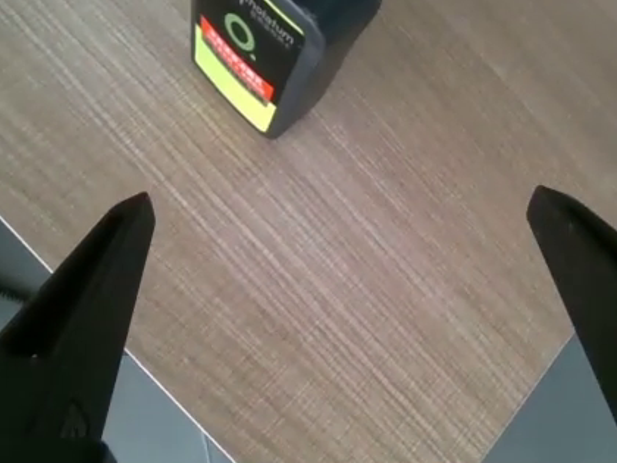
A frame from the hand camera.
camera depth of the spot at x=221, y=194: 241 mm.
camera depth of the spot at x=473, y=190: 284 mm.
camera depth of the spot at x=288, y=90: 203 mm.
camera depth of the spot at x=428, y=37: 293 mm.
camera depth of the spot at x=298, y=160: 257 mm.
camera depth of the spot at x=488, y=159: 290 mm.
